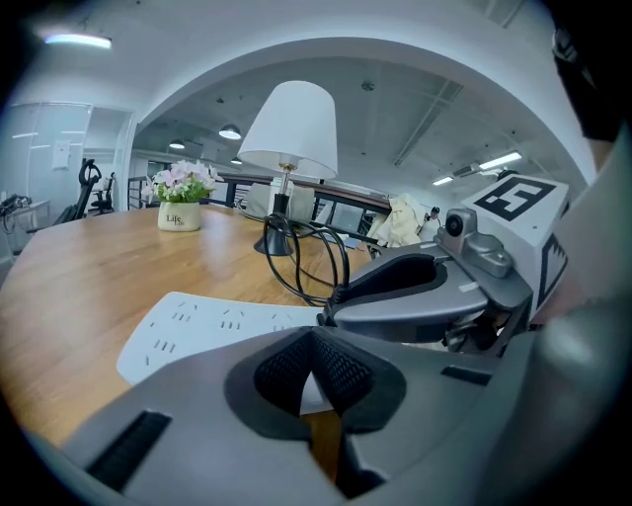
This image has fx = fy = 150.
> When you look at this photo, can you tell me which of the two, the spot at pixel (395, 189) or the spot at pixel (226, 202), is positioned farther away from the camera that took it?
the spot at pixel (395, 189)
> how far behind the white power strip @ (197, 331), depth-wise, is the spot at pixel (215, 280)?
approximately 10.3 centimetres
> Looking at this photo, what's the depth of the spot at pixel (321, 338)?
approximately 8.9 centimetres
> For this image, determine the depth of the spot at pixel (430, 187).
approximately 423.8 centimetres
> The spot at pixel (304, 368) or the spot at pixel (303, 219), which one's closer?
the spot at pixel (304, 368)
> Length of the straight line joining the spot at pixel (321, 338) and the spot at pixel (304, 368)?
approximately 2.6 centimetres
